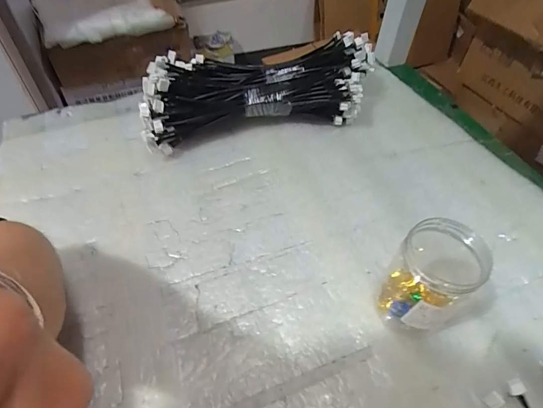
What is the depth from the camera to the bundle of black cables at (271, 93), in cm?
46.4
